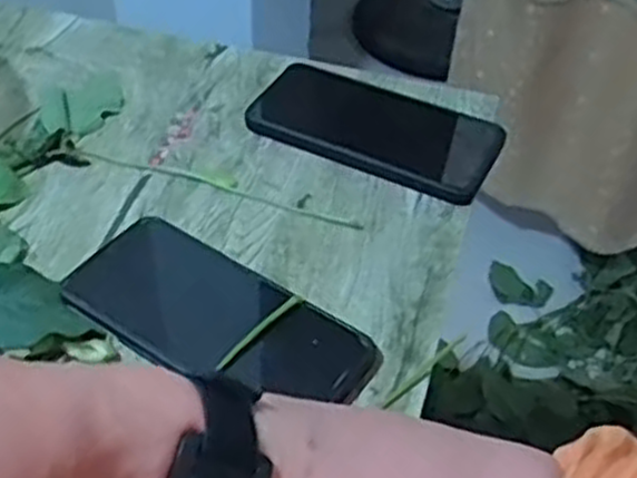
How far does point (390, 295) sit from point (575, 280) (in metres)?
1.070

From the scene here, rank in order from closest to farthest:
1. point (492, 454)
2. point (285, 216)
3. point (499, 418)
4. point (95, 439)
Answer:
point (95, 439), point (492, 454), point (285, 216), point (499, 418)

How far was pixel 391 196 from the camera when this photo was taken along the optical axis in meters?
0.559

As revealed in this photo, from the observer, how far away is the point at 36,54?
0.654 meters

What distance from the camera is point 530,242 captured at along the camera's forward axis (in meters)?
1.532

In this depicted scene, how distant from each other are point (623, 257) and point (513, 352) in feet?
0.866

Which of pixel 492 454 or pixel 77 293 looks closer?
pixel 492 454

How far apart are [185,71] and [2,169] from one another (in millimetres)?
164

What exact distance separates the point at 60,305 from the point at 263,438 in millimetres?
199

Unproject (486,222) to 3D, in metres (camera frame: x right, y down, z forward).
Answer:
(0.294, -0.029, 1.540)

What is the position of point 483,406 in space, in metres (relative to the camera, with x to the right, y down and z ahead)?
(0.247, 0.250, 1.314)

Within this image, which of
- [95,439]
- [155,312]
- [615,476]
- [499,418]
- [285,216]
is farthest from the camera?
[499,418]

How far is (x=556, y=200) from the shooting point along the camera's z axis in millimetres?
1446

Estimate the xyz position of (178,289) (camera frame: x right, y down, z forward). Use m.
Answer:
(-0.077, 0.027, 0.480)

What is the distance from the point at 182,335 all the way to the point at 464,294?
1.105 metres

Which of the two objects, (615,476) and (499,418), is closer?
(615,476)

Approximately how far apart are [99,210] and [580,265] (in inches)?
44.02

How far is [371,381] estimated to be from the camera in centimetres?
45.3

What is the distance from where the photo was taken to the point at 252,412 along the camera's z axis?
0.319 meters

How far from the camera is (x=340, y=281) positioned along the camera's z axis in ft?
1.656

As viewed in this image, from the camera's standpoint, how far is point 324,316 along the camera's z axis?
47.5 centimetres

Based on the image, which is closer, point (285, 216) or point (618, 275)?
point (285, 216)

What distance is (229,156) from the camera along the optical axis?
22.76 inches
